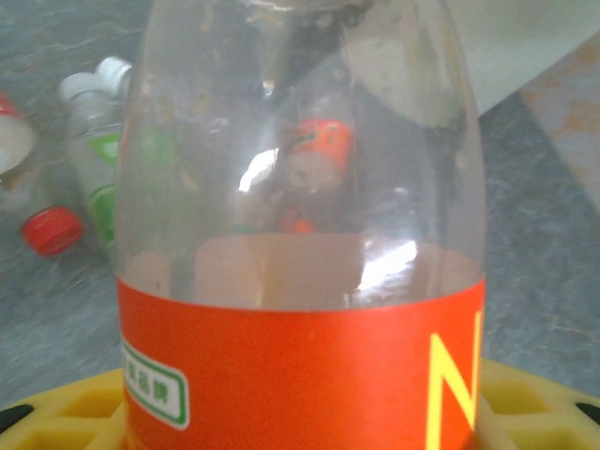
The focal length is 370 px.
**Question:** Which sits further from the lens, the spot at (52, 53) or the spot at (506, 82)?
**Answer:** the spot at (506, 82)

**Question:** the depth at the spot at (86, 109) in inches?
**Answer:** roughly 10.2 inches

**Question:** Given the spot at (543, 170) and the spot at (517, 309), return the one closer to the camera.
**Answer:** the spot at (517, 309)

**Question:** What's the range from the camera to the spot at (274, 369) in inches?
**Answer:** roughly 1.3 inches

